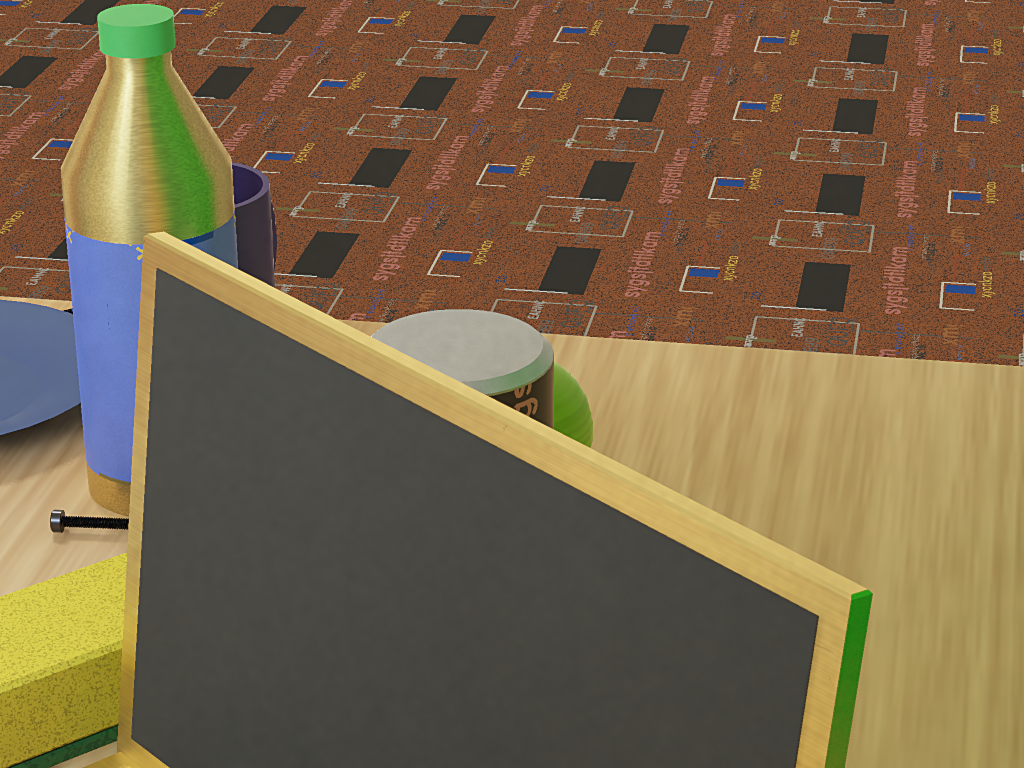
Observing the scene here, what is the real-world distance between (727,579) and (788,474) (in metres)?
0.462

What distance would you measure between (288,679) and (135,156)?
0.285 meters

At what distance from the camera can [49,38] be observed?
458.0 cm

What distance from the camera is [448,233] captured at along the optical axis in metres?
3.736

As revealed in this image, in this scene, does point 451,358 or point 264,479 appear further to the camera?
point 451,358

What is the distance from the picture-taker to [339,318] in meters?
3.465

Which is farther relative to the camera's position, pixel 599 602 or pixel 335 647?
pixel 335 647

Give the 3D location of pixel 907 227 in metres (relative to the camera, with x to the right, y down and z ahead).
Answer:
(0.574, -0.227, 3.743)

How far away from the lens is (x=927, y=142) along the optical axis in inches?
160.02

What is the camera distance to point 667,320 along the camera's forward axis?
345.1cm

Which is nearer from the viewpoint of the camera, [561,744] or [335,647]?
[561,744]

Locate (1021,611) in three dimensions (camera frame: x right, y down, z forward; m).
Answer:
(0.199, 0.089, 1.006)

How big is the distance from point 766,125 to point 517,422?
3.481m

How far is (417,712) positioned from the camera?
2.504 feet

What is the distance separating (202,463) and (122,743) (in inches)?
4.95

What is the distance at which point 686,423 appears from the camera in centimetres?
115.7

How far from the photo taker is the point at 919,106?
4.218 meters
